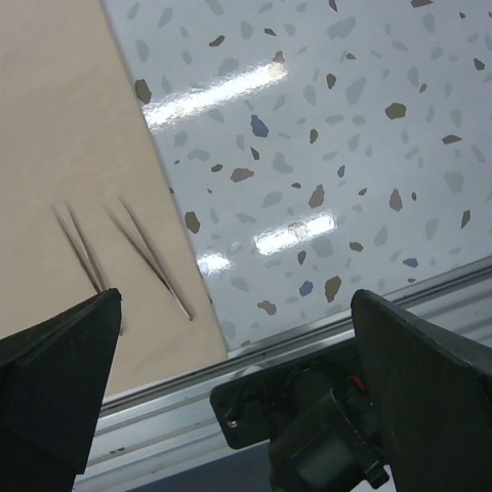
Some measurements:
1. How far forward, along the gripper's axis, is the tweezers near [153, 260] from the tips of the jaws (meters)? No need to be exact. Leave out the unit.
0.15
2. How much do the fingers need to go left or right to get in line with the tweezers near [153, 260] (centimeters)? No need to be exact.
8 left
